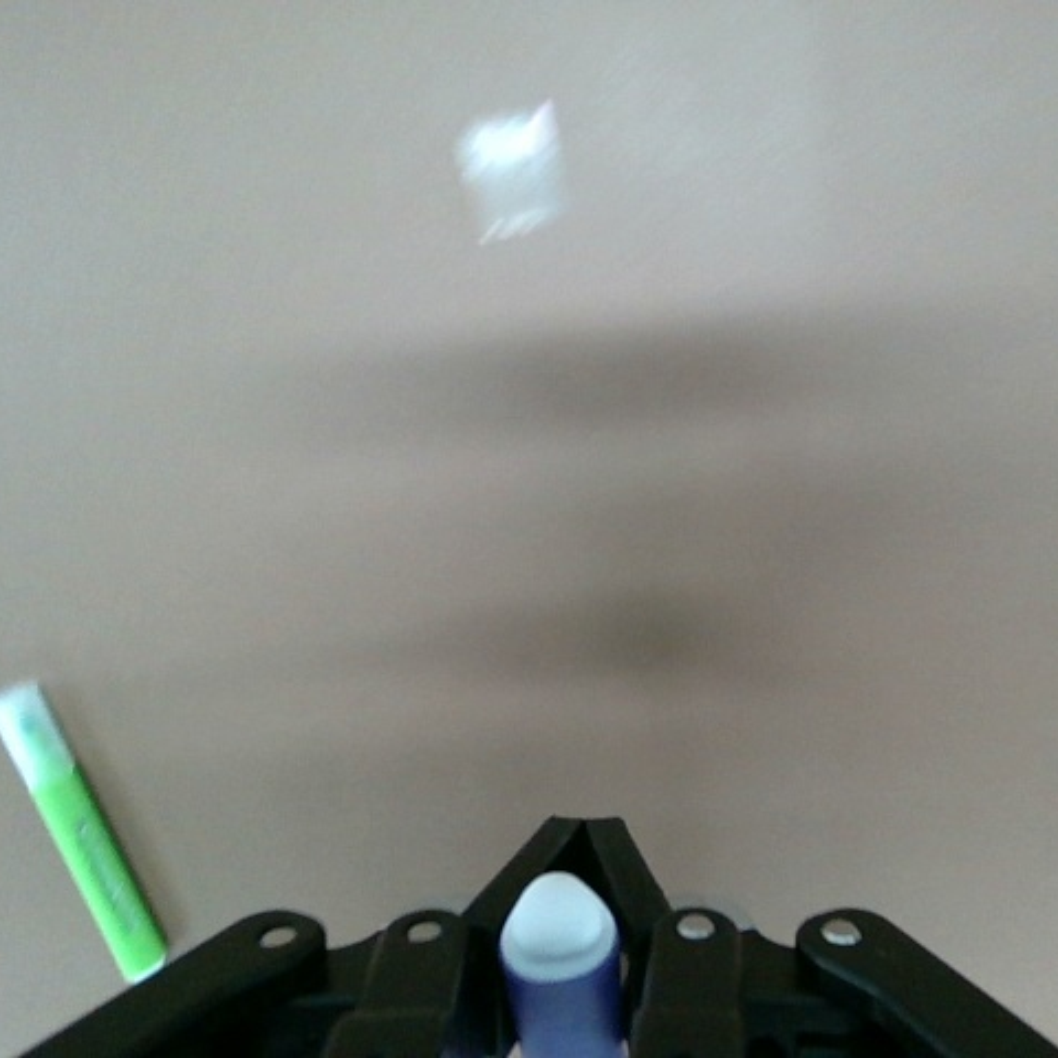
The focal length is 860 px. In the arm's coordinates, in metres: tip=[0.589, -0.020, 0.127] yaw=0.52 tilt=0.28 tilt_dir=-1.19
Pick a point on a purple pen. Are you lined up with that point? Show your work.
Purple pen: pixel (563, 948)
Going straight down, the gripper lands at: (618, 584)
Gap right in the picture ≈ 0.003 m
Gap up in the picture ≈ 0.025 m (measured in the arm's xy plane; from this camera angle, the point appears below the landing spot)
Picture right, in the arm's axes = (cos(yaw), sin(yaw)) = (cos(0.52), sin(0.52)) = (0.868, 0.497)
Picture up, in the arm's axes = (-sin(yaw), cos(yaw)) = (-0.497, 0.868)
Move = gap right × picture right + gap up × picture up = 0.003 × (0.868, 0.497) + 0.025 × (-0.497, 0.868) = (-0.010, 0.023) m
Goal = tip + move = (0.589, -0.020) + (-0.010, 0.023) = (0.579, 0.003) m
Length of the move = √((-0.010)² + 0.023²) = 0.025 m
Lined up (within 0.02 m)? 0.025 ≥ 0.02, so no
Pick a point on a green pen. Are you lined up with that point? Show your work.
Green pen: pixel (78, 832)
Going straight down, the gripper lands at: (618, 584)
Gap right in the picture ≈ -0.206 m
Gap up in the picture ≈ -0.095 m
Picture right, in the arm's axes = (cos(yaw), sin(yaw)) = (cos(0.52), sin(0.52)) = (0.868, 0.497)
Picture up, in the arm's axes = (-sin(yaw), cos(yaw)) = (-0.497, 0.868)
Move = gap right × picture right + gap up × picture up = -0.206 × (0.868, 0.497) + (-0.095) × (-0.497, 0.868) = (-0.132, -0.185) m
Goal = tip + move = (0.589, -0.020) + (-0.132, -0.185) = (0.457, -0.205) m
Length of the move = √((-0.132)² + (-0.185)²) = 0.227 m
Lined up (within 0.02 m)? 0.227 ≥ 0.02, so no
